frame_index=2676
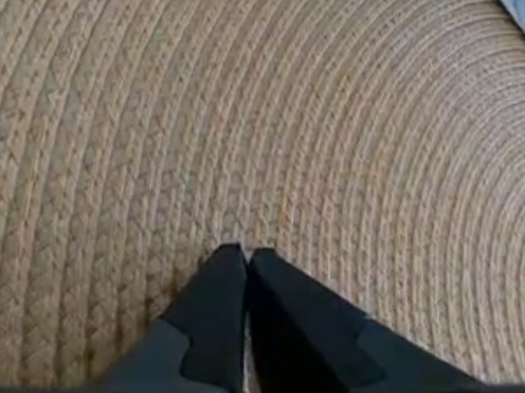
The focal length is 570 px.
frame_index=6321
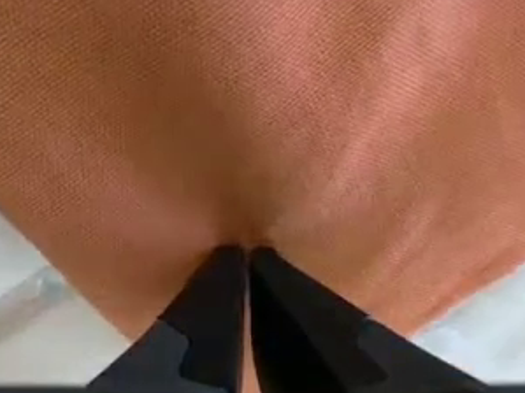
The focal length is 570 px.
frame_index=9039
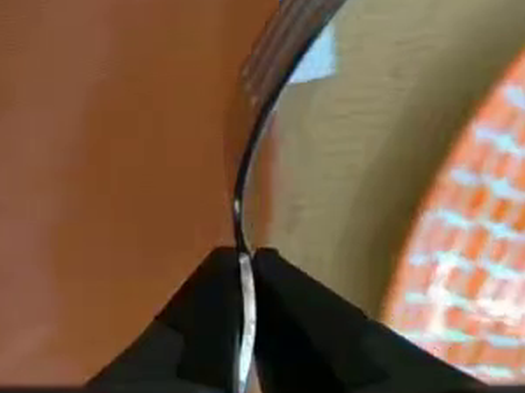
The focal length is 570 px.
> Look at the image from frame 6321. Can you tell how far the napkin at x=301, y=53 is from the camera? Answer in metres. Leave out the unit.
0.097
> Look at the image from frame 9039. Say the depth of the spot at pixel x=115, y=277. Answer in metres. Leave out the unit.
0.129
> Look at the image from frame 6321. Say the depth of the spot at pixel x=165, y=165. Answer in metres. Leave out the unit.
0.100
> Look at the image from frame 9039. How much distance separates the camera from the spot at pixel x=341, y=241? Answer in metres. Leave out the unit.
0.167
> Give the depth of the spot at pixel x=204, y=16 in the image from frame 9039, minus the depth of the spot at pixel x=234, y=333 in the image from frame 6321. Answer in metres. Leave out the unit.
0.048
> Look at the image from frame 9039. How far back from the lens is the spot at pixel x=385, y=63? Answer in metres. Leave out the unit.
0.158
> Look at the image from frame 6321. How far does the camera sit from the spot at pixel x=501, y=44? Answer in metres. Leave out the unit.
0.112
